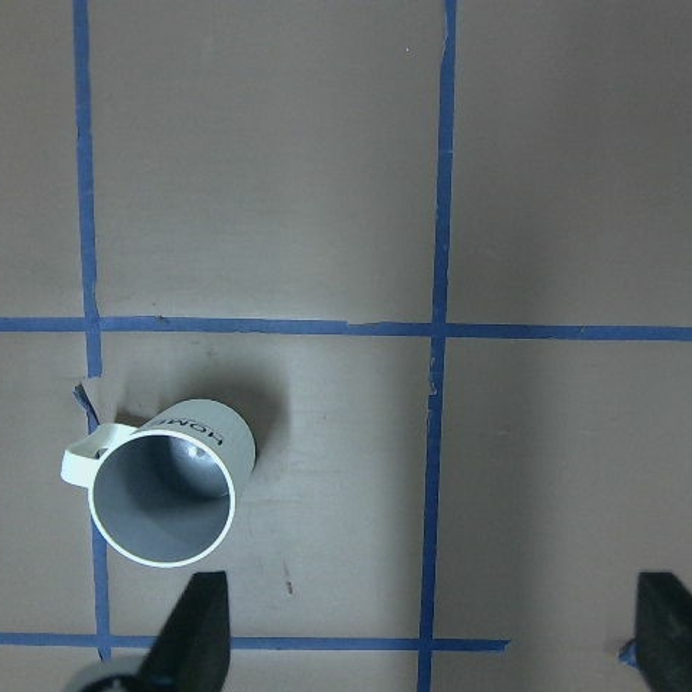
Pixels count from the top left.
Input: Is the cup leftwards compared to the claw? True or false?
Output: True
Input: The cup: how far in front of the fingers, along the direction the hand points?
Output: 0.307m
